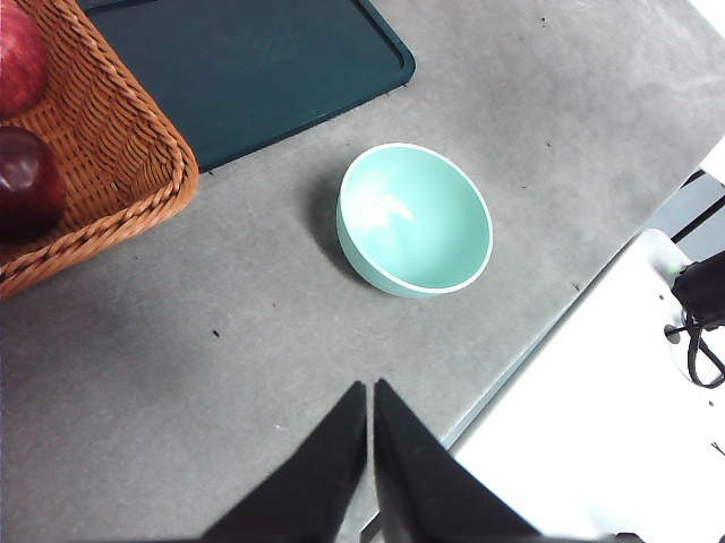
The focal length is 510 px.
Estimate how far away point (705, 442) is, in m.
0.453
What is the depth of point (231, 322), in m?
0.344
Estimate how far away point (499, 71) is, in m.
0.558
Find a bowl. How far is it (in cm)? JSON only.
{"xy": [414, 221], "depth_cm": 43.2}
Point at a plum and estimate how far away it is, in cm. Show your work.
Position in the image: (28, 182)
Edges: (33, 134), (33, 240)
Apparent span = 240 − 134 = 106 px
Real span ≈ 5.9 cm
Depth = focal length × real span ÷ apparent span = 510 × 5.9 ÷ 106 = 28.4 cm
